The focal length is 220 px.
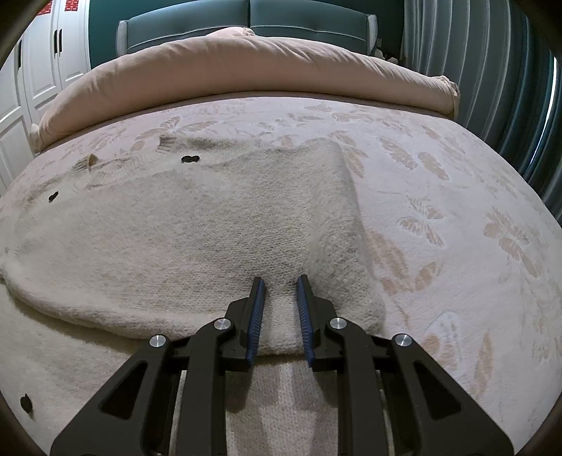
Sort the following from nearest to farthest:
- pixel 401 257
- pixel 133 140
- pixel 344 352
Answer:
pixel 344 352 → pixel 401 257 → pixel 133 140

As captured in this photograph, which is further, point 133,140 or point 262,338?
point 133,140

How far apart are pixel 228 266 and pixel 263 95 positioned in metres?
0.462

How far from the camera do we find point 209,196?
0.153 metres

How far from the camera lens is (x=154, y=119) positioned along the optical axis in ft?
1.119

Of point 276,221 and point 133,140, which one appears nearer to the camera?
point 276,221

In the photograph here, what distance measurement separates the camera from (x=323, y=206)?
0.138 m

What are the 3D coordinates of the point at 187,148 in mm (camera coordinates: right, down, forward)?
(-103, -86, 207)

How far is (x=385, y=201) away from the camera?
0.175 meters

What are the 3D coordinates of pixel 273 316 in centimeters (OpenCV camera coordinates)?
(-0.4, 4.5, 10.3)

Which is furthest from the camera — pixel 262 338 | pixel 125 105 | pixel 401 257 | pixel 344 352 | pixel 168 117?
pixel 125 105

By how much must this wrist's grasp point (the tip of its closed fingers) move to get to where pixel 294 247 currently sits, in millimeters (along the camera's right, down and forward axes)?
(7, -25, -1)

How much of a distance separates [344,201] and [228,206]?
3.10 inches

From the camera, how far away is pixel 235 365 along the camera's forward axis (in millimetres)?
64

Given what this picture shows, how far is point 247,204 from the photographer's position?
0.490ft

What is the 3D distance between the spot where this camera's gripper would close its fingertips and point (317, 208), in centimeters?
5.5

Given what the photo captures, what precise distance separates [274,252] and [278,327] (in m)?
0.045

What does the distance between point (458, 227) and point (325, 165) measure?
0.146m

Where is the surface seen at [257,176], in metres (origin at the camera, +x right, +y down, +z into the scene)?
(-0.019, -0.042, 0.169)

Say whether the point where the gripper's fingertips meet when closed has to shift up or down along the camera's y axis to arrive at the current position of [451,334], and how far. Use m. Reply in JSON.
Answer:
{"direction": "down", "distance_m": 0.030}

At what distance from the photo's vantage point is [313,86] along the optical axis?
1.574 ft

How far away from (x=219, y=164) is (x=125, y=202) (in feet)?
0.295

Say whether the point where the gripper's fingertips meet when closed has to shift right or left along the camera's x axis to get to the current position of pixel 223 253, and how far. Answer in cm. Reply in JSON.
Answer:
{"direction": "left", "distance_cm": 3.5}

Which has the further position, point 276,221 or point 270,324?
point 276,221

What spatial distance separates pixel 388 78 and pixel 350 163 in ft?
1.765

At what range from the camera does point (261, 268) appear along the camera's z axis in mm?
120

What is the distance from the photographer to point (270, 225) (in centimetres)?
13.8
